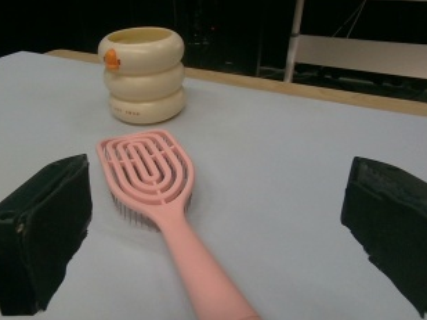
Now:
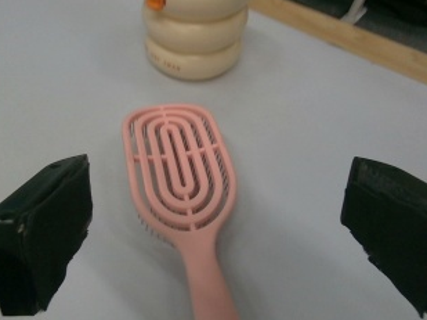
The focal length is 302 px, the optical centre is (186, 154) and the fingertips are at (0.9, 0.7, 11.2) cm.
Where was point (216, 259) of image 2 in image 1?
[187, 223]
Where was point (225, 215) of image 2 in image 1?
[188, 191]
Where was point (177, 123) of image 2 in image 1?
[141, 141]
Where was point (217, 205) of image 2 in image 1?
[180, 185]
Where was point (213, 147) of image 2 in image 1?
[171, 148]
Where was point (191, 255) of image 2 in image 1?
[165, 222]
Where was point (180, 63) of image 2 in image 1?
[138, 109]
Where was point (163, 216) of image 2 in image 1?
[137, 197]
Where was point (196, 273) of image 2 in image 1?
[173, 234]
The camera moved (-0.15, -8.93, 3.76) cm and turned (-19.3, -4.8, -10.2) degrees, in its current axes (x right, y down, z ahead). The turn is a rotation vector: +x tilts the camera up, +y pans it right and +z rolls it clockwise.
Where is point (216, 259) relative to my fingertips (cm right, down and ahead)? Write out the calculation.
Same point in image 1: (187, 223)
Lens distortion: small
With the camera's turn undone = (187, 223) rotated by (19.3, 4.8, 10.2) degrees = (209, 122)
Parallax in y = 122 - 259 = -137 px
Pixels from centre = 122 - 154 = -32 px
Depth = (focal length * move down - pixels from centre * move ahead) / parallax = (302 * (-8.93) - (-32) * 3.76) / (-137) = (-2696.86 - (-120.32)) / (-137) = -2576.54 / (-137) = 18.8 cm
Right of the camera = (x - centre x) * depth / focal length = (216 - 186) * 18.8 / 302 = 1.9 cm
Down from the camera = (y - centre y) * depth / focal length = (259 - 154) * 18.8 / 302 = 6.5 cm
Offset = (right, down, depth) - fingertips = (1.9, 6.5, 18.8) - (0.9, 0.7, 11.2) = (1.0, 5.8, 7.6) cm
Between the fingers? no
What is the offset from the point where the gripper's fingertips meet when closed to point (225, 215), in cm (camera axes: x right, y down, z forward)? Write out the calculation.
Same point in image 1: (188, 191)
Lens distortion: small
With the camera's turn undone = (188, 191) rotated by (19.3, 4.8, 10.2) degrees = (216, 91)
Parallax in y = 91 - 215 = -124 px
Pixels from centre = 91 - 154 = -63 px
Depth = (focal length * move down - pixels from centre * move ahead) / parallax = (302 * (-8.93) - (-63) * 3.76) / (-124) = (-2696.86 - (-236.88)) / (-124) = -2459.98 / (-124) = 19.8 cm
Right of the camera = (x - centre x) * depth / focal length = (225 - 186) * 19.8 / 302 = 2.6 cm
Down from the camera = (y - centre y) * depth / focal length = (215 - 154) * 19.8 / 302 = 4.0 cm
Offset = (right, down, depth) - fingertips = (2.6, 4.0, 19.8) - (0.9, 0.7, 11.2) = (1.7, 3.3, 8.6) cm
Between the fingers? no
